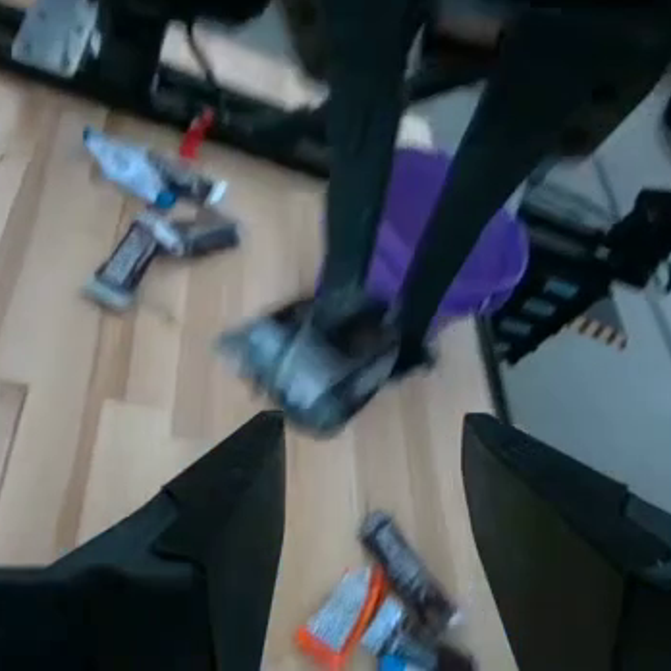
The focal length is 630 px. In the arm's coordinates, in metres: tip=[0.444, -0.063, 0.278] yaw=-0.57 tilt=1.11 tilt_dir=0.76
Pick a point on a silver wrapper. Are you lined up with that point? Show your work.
Silver wrapper: at (305, 363)
Where the gripper would land if lowered vertically: below the picture
Error right in the picture ≈ -0.018 m
Error up in the picture ≈ 0.005 m
Picture right, in the arm's axes = (cos(yaw), sin(yaw)) = (cos(-0.57), sin(-0.57)) = (0.842, -0.540)
Picture up, in the arm's axes = (-sin(yaw), cos(yaw)) = (0.540, 0.842)
Move = error right · picture right + error up · picture up = -0.018 · (0.842, -0.540) + 0.005 · (0.540, 0.842) = (-0.012, 0.014) m
Target = tip + move = (0.444, -0.063) + (-0.012, 0.014) = (0.432, -0.049) m
Length of the move = √((-0.012)² + 0.014²) = 0.018 m
Lined up (within 0.02 m)? 0.018 < 0.02, so yes
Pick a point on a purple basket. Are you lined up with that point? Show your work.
Purple basket: at (488, 267)
Where the gripper would land if lowered vertically: below the picture
Error right in the picture ≈ 0.219 m
Error up in the picture ≈ 0.307 m
Picture right, in the arm's axes = (cos(yaw), sin(yaw)) = (cos(-0.57), sin(-0.57)) = (0.842, -0.540)
Picture up, in the arm's axes = (-sin(yaw), cos(yaw)) = (0.540, 0.842)
Move = error right · picture right + error up · picture up = 0.219 · (0.842, -0.540) + 0.307 · (0.540, 0.842) = (0.350, 0.140) m
Target = tip + move = (0.444, -0.063) + (0.350, 0.140) = (0.794, 0.077) m
Length of the move = √(0.350² + 0.140²) = 0.377 m
Lined up (within 0.02 m)? 0.377 ≥ 0.02, so no
